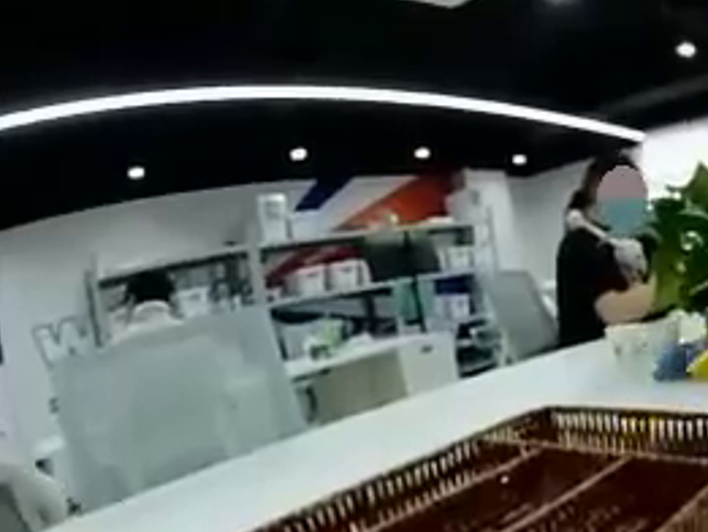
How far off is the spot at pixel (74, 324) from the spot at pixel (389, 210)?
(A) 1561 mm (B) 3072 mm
B
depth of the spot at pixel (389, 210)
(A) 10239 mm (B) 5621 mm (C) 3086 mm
B
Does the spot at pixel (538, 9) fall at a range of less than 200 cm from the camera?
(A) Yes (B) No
B
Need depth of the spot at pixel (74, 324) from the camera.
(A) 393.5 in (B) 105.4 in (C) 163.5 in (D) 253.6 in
C
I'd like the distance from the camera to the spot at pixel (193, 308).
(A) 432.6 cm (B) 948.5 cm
A
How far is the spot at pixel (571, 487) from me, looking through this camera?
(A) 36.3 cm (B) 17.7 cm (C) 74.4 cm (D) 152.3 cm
A
